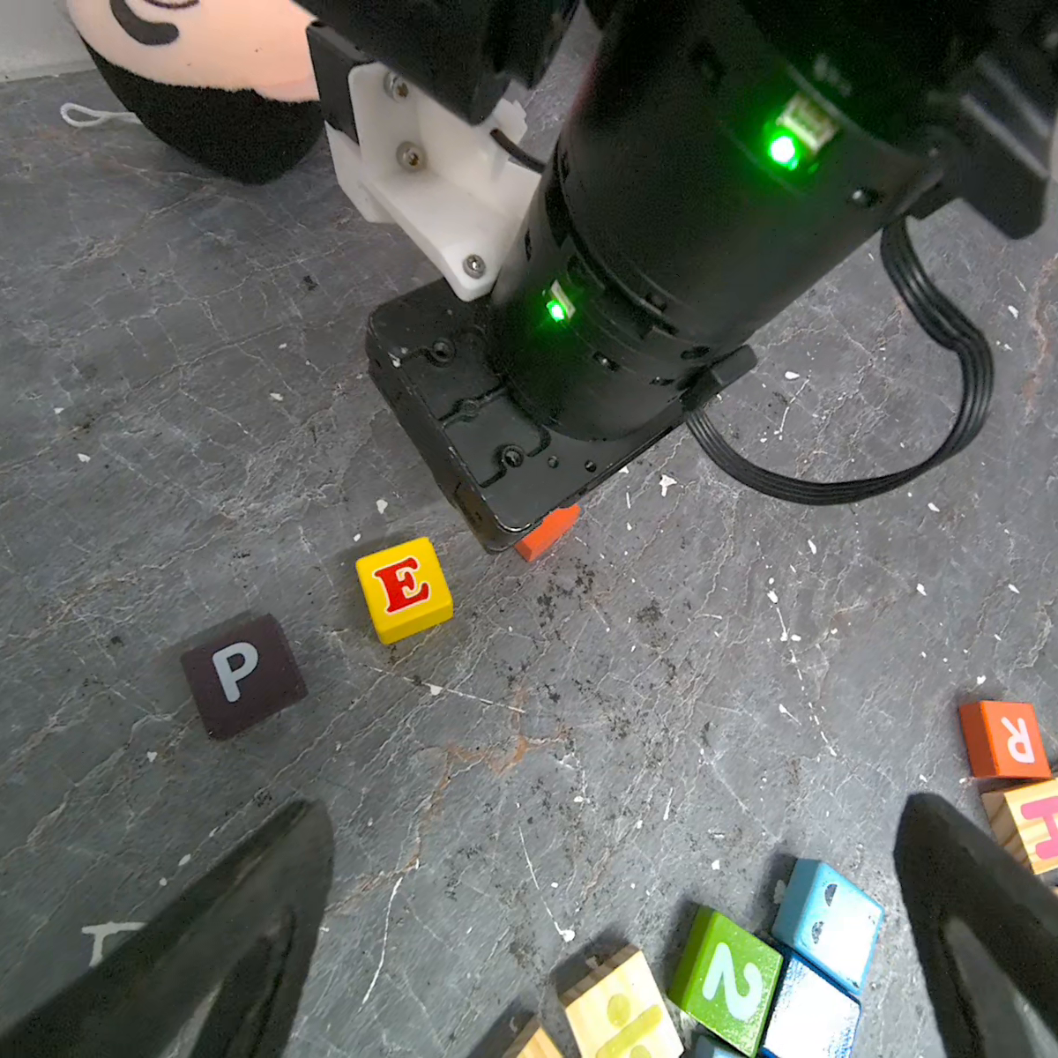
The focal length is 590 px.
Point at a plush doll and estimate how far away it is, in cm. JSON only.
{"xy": [202, 63], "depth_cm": 24.6}
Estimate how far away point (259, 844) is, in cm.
8.1
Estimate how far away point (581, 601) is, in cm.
25.9
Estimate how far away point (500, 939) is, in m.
0.20
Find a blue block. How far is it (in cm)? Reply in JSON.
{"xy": [814, 1016], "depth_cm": 20.1}
